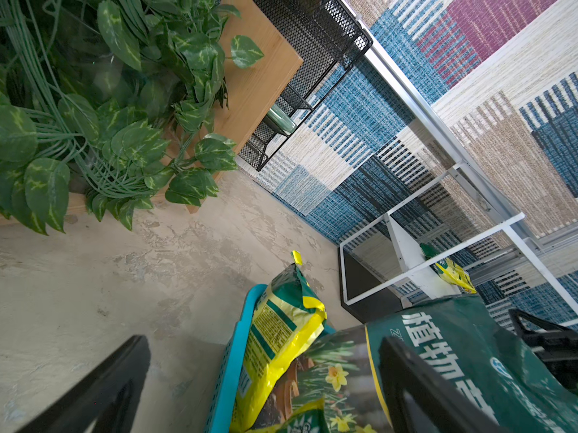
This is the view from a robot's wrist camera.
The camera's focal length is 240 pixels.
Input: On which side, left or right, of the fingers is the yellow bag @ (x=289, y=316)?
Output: Right
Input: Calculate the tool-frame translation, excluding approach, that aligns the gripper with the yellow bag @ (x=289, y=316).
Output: 2.2 cm to the right and 11.3 cm down
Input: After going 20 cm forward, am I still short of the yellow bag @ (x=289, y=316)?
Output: No
